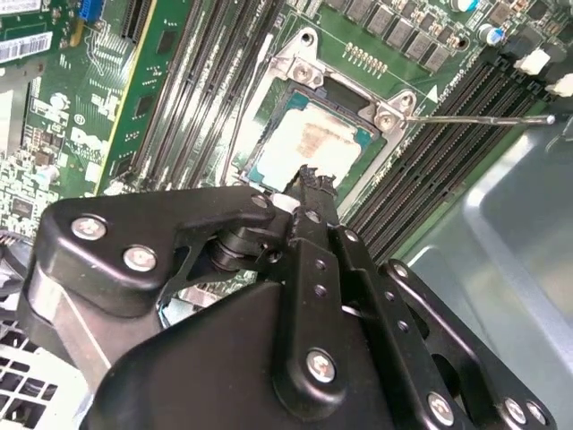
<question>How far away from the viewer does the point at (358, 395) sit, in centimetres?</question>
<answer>6.8 cm or so.</answer>
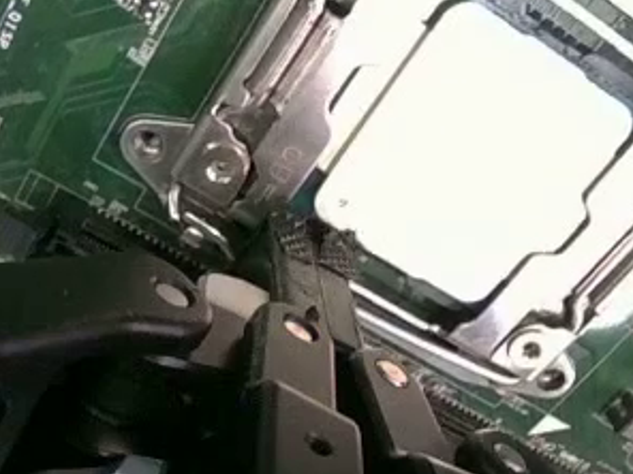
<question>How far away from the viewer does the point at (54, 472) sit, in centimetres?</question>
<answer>10.1 cm or so.</answer>
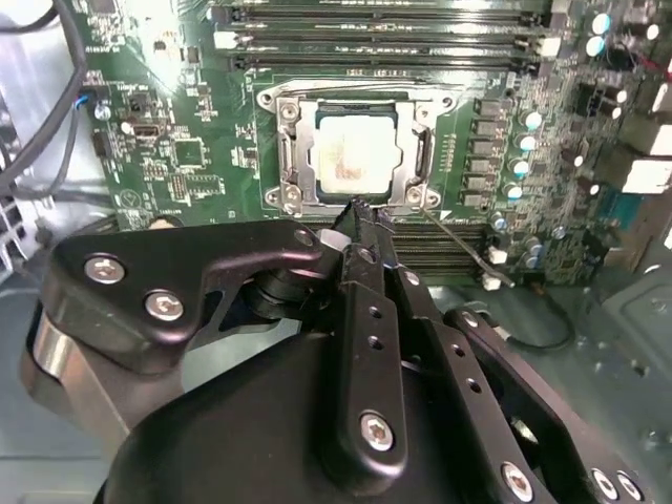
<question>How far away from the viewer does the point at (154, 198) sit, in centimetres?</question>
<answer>24.5 cm or so.</answer>
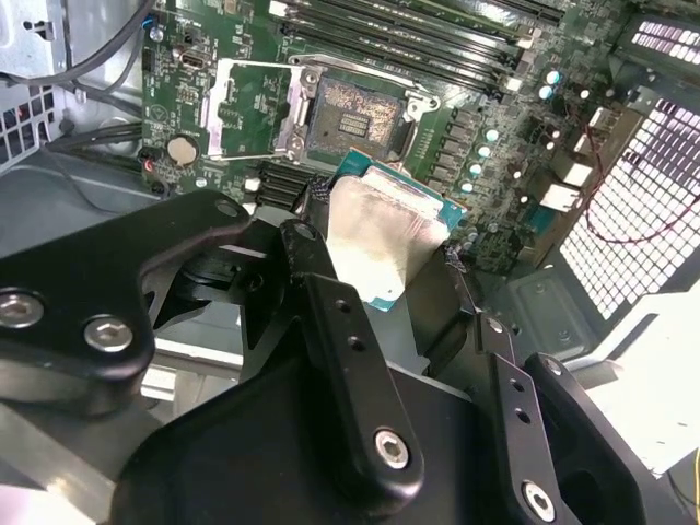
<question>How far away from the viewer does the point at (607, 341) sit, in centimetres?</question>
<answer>23.1 cm or so.</answer>
